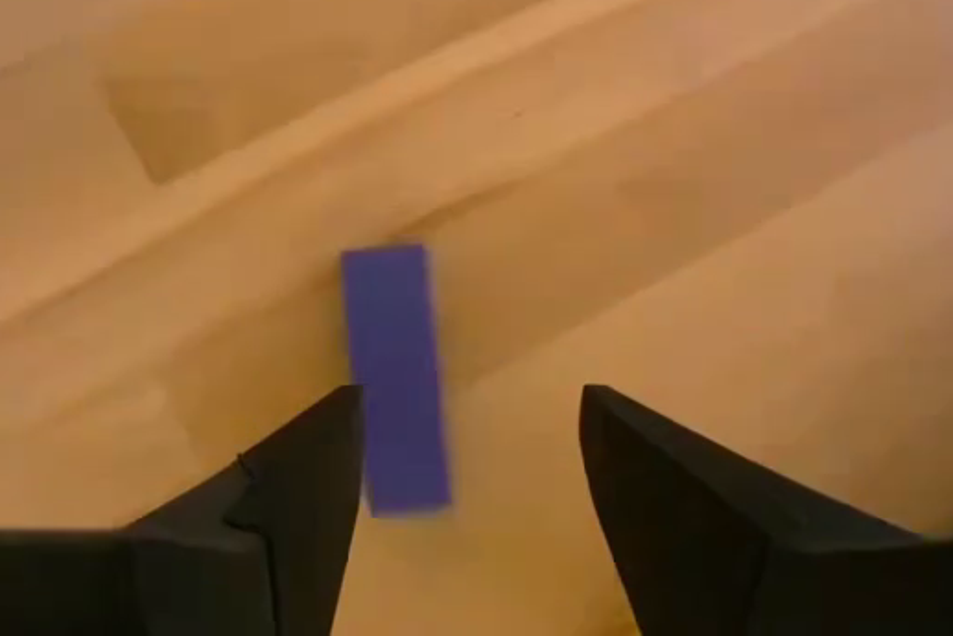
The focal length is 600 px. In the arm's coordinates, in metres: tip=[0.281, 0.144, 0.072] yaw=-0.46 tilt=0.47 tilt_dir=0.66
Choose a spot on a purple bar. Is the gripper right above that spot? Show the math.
Purple bar: pixel (393, 378)
Where the gripper would land: (396, 389)
Offset right in the picture ≈ 0.000 m
Offset up in the picture ≈ 0.003 m
Picture right, in the arm's axes = (cos(yaw), sin(yaw)) = (cos(-0.46), sin(-0.46)) = (0.896, -0.444)
Picture up, in the arm's axes = (-sin(yaw), cos(yaw)) = (0.444, 0.896)
Move = offset right · picture right + offset up · picture up = 0.000 · (0.896, -0.444) + 0.003 · (0.444, 0.896) = (0.001, 0.003) m
Target = tip + move = (0.281, 0.144) + (0.001, 0.003) = (0.282, 0.147) m
Distance to move = √(0.001² + 0.003²) = 0.003 m
Lined up (within 0.02 m)? 0.003 < 0.02, so yes
